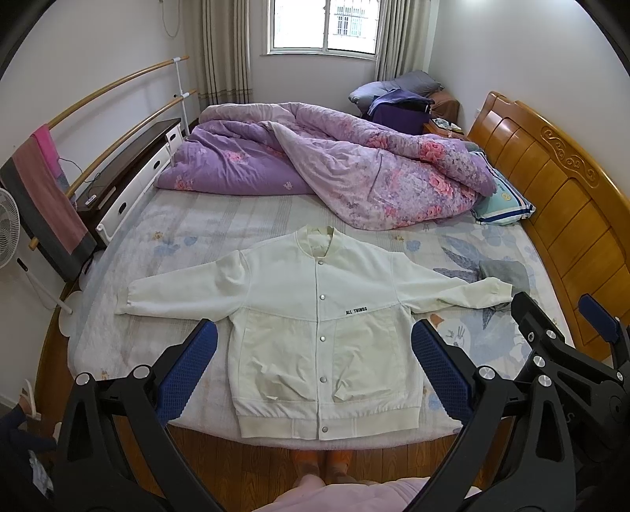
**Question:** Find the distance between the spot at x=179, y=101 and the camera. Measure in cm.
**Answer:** About 187.4 centimeters

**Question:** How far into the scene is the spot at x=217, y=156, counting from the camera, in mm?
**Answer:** About 1039 millimeters

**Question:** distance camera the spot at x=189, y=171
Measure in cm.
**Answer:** About 96.7 centimeters

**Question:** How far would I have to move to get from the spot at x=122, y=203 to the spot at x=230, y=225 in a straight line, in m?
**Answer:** About 1.274 meters

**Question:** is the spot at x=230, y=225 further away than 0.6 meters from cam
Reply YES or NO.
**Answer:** YES

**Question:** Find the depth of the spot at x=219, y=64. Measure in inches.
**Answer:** About 85.5 inches

